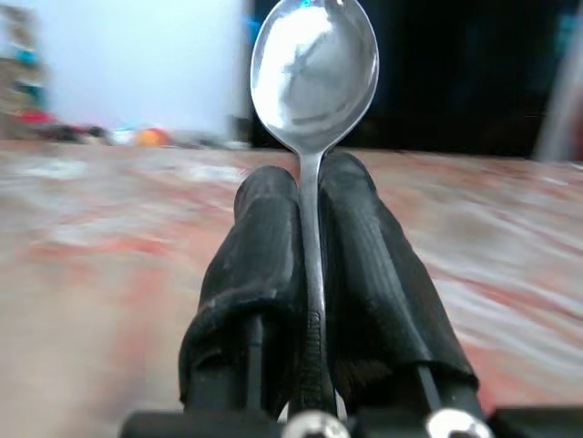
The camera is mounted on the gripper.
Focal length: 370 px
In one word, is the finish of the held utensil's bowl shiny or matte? Shiny
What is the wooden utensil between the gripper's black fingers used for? It's metal, not wooden; it's for eating or stirring.
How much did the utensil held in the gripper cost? The photo can't show what the utensil cost.
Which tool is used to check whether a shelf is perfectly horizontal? A spirit level
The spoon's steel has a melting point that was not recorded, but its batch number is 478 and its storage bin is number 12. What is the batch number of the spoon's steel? 478
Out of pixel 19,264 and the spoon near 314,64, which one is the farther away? pixel 19,264
